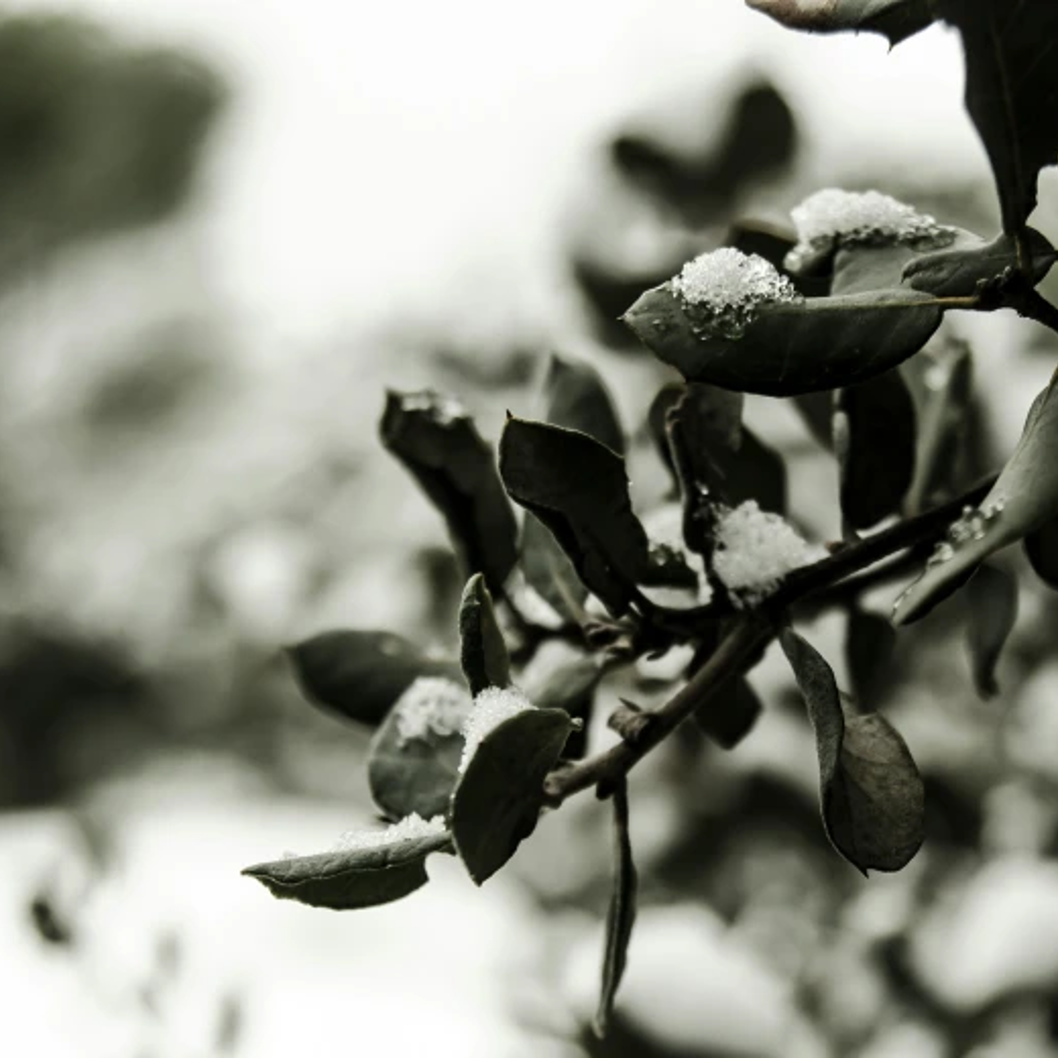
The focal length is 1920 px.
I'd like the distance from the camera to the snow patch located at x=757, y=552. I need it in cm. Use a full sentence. The distance between the lens and the snow patch located at x=757, y=552 is 29.0 cm.
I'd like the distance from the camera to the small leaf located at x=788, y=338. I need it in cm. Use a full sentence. The distance between the lens and the small leaf located at x=788, y=338 is 24.2 cm.
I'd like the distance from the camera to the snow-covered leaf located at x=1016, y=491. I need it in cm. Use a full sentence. The distance between the lens and the snow-covered leaf located at x=1016, y=491 is 22.5 cm.
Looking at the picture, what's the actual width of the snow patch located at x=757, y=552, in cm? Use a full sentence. Measured across, the snow patch located at x=757, y=552 comes to 1.6 cm.
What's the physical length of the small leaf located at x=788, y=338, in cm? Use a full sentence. The object referred to as the small leaf located at x=788, y=338 is roughly 3.6 cm long.
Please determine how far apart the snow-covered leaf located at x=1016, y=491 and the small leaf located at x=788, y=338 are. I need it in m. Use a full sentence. Going straight from the snow-covered leaf located at x=1016, y=491 to the small leaf located at x=788, y=338 covers 0.036 m.
